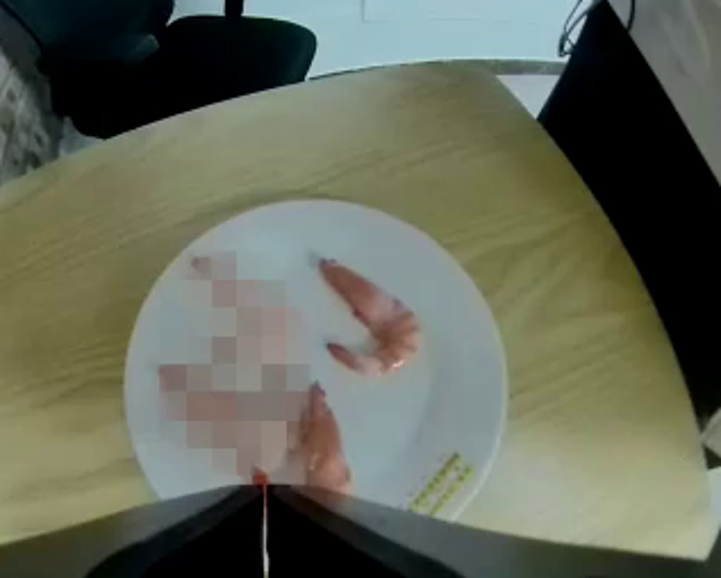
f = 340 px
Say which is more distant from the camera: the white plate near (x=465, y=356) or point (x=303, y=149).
point (x=303, y=149)
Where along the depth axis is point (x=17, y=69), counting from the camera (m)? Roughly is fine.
0.47
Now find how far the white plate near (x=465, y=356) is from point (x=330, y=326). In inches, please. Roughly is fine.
2
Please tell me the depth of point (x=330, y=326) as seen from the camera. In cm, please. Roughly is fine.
14
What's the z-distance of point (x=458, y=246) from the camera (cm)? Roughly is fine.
18
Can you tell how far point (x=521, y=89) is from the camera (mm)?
1452
